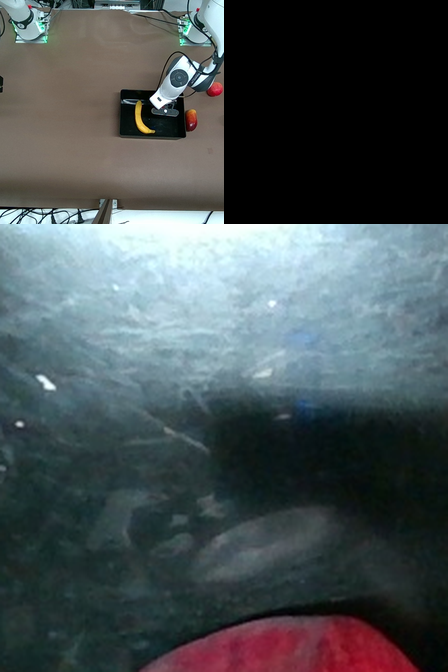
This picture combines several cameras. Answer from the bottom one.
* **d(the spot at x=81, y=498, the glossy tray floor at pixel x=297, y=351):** 0.05 m
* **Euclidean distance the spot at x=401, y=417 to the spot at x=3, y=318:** 0.08 m
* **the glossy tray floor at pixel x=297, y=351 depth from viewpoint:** 0.15 m
